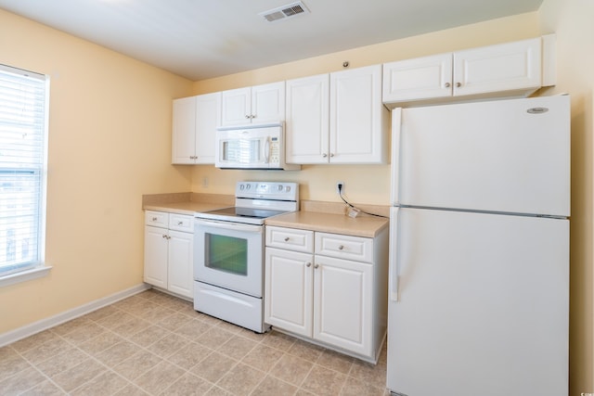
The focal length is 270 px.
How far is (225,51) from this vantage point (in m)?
2.59

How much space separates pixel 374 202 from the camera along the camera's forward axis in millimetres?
2404

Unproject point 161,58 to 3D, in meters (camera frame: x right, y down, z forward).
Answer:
(-1.39, -1.43, 2.79)

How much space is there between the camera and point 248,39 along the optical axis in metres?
2.35

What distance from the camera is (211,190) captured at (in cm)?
336

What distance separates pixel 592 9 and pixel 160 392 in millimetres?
2972

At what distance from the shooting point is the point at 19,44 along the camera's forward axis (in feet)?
6.64

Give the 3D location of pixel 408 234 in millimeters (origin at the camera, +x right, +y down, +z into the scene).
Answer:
(623, 202, 1513)

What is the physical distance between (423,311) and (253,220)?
4.28 feet

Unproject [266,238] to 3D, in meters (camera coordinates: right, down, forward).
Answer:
(-0.24, 0.32, 2.15)

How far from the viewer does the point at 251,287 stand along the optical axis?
7.20 feet

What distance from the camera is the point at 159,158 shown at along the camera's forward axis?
3105mm

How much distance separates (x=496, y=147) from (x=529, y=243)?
0.48 metres

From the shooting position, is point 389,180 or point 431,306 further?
point 389,180

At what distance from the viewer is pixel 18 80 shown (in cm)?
205

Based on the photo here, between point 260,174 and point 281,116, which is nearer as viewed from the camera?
point 281,116

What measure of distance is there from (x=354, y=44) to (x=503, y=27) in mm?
1092

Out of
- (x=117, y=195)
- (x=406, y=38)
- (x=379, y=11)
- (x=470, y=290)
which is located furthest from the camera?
(x=117, y=195)

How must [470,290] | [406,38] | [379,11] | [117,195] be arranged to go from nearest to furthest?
[470,290]
[379,11]
[406,38]
[117,195]

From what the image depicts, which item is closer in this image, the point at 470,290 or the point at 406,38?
the point at 470,290

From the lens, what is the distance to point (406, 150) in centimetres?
151

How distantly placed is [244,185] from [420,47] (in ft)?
6.72

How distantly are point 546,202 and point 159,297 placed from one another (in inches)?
127
